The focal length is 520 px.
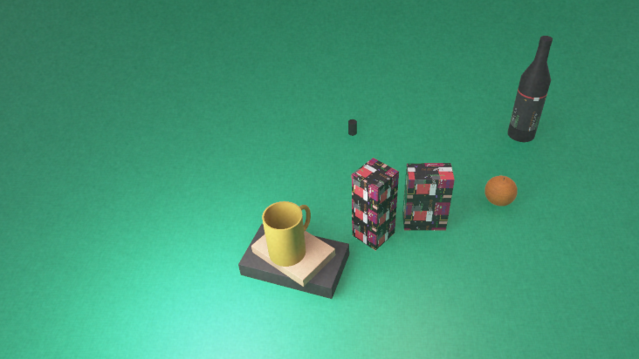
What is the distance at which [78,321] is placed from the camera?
3.624 feet

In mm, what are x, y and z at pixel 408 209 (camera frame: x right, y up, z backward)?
(204, -69, -1197)

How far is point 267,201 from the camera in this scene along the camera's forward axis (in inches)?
52.84

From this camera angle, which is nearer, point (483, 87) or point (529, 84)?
point (529, 84)

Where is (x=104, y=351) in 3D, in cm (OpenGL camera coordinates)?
(-43.0, -34.5, -104.8)

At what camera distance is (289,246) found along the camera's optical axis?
1.061 m

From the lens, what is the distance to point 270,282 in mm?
1151

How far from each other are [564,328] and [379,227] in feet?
1.384

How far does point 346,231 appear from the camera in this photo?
125.3cm

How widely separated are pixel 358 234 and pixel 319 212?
134mm

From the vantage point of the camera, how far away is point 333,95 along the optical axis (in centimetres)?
169.3

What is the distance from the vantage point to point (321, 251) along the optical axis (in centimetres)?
112.9

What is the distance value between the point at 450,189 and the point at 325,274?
13.10 inches

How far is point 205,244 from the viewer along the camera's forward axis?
1.245 m

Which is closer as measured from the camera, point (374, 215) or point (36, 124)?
point (374, 215)

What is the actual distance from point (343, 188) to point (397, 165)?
174 millimetres

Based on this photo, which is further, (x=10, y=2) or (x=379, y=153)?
(x=10, y=2)
